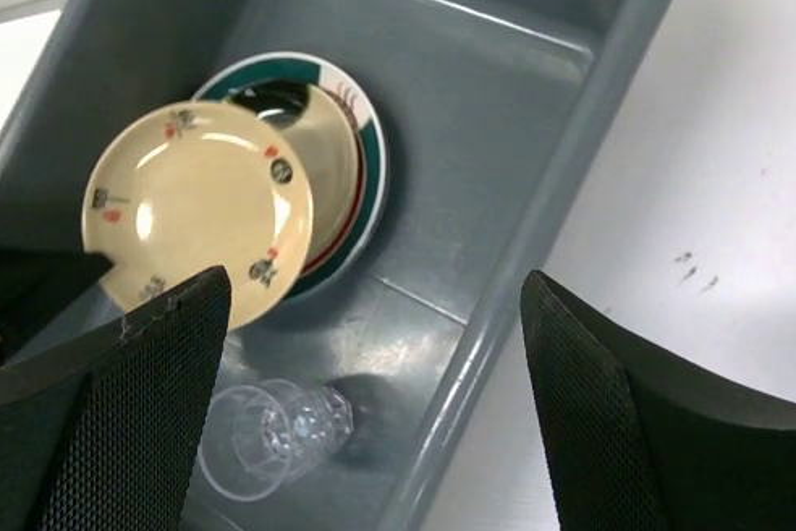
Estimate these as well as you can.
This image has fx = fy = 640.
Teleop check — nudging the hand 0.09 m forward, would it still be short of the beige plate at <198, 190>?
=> Yes
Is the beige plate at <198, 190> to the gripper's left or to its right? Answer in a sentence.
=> Relative to the gripper, the beige plate at <198, 190> is on the left.
